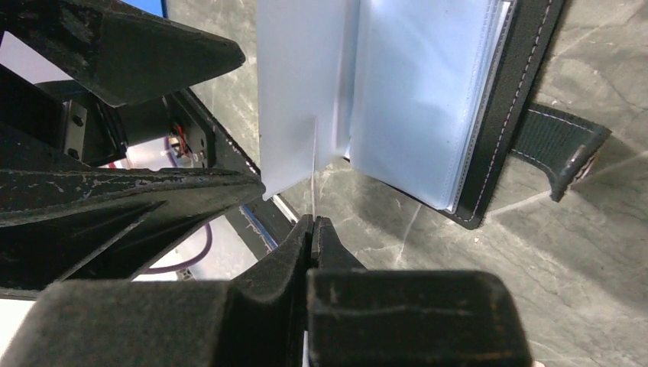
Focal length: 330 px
Compute the depth of the point at (x=591, y=250) in camera coordinates. No need to be exact. Tell me briefly.
Answer:
The camera is separated from the point at (x=591, y=250) by 12 cm.
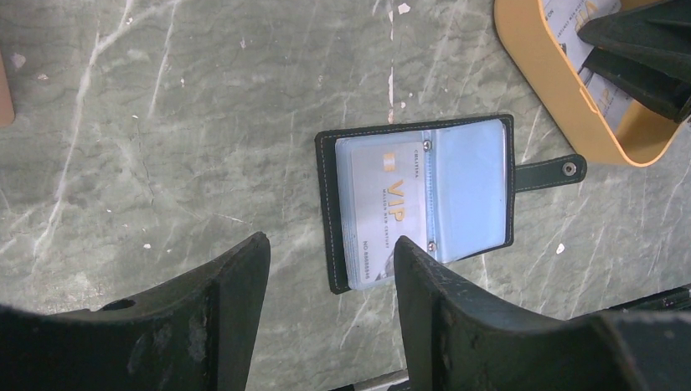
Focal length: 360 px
Compute the depth of the point at (x=554, y=189) in camera coordinates. No need to be exact. Tell me briefly.
Answer:
The camera is separated from the point at (x=554, y=189) by 31 cm.
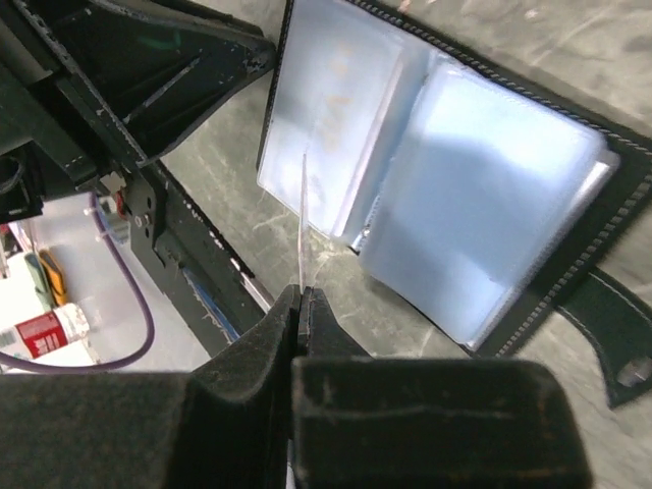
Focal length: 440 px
Compute the depth of the point at (x=157, y=70) in camera coordinates. No need to be exact. Tell me briefly.
Answer:
The camera is separated from the point at (x=157, y=70) by 18 cm.
